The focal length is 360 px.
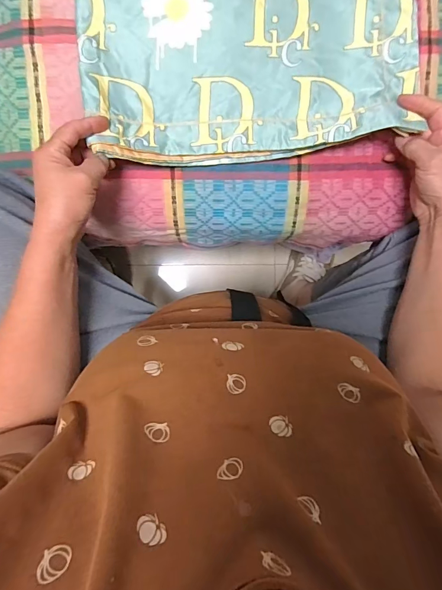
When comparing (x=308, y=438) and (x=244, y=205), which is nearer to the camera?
(x=308, y=438)

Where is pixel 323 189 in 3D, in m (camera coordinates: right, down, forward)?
(0.138, -0.143, 0.478)

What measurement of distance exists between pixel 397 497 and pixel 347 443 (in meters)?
0.04

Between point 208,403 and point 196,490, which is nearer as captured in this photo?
point 196,490

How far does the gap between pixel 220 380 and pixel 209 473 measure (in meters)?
0.07

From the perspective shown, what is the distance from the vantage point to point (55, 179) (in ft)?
1.14

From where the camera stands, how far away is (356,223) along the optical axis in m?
0.51

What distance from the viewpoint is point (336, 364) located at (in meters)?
0.28

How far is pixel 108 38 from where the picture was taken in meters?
0.42

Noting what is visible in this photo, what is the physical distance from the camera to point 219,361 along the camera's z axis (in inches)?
10.97

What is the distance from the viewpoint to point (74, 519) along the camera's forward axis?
0.19 m

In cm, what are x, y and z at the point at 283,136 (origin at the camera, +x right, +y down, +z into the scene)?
(7.7, -19.7, 43.8)

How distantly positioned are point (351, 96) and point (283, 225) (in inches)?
6.99

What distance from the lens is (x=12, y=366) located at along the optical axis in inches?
12.96

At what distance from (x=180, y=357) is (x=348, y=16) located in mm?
468

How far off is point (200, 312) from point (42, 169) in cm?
21.7

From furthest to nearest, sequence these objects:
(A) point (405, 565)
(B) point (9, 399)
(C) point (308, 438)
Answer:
(B) point (9, 399)
(C) point (308, 438)
(A) point (405, 565)

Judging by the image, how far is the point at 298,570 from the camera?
0.17 m

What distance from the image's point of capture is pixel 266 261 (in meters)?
0.87

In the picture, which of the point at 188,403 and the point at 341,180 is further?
the point at 341,180

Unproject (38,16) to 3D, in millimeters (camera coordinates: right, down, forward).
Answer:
(-225, -341, 421)

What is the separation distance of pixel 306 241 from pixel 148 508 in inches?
18.31

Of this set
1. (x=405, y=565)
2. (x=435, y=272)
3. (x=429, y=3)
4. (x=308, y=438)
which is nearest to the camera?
(x=405, y=565)
